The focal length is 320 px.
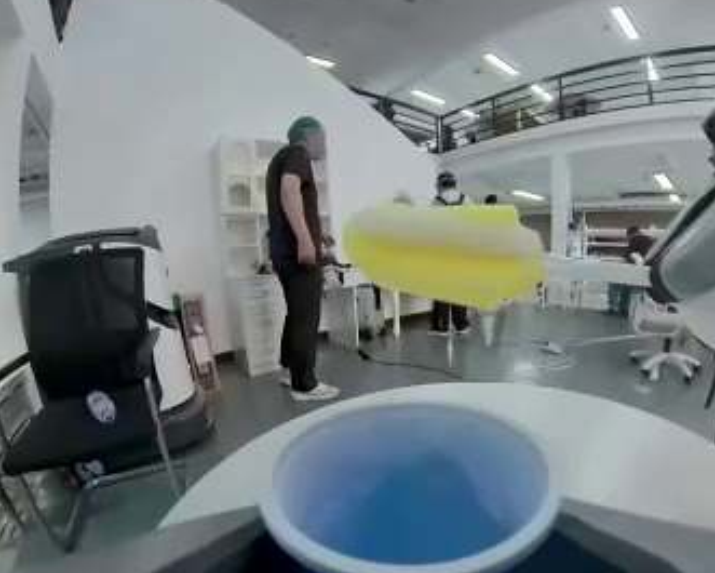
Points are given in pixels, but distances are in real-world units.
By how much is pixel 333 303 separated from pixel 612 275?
296.7cm

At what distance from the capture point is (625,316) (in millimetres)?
3368

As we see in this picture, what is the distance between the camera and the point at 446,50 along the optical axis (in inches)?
221.07

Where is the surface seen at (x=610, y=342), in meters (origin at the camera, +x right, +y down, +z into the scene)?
(2.356, 0.451, 2.473)

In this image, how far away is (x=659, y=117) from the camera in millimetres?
2755

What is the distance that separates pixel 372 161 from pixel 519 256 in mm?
3555

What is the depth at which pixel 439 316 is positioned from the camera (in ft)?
10.347

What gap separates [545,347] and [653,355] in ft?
2.993

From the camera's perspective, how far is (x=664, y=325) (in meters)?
1.484

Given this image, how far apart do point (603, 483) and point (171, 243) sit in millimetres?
2854

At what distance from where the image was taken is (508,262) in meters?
0.134

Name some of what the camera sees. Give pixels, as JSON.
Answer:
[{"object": "tapered blue plastic cup", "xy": [413, 532]}]

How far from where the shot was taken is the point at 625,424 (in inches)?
10.00

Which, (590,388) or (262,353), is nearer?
(590,388)

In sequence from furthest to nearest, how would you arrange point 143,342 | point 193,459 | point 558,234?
point 558,234
point 193,459
point 143,342

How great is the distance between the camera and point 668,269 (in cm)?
11.1

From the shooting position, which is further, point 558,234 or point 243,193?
point 558,234

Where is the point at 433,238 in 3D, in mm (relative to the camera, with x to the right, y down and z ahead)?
(33, -22, 145)
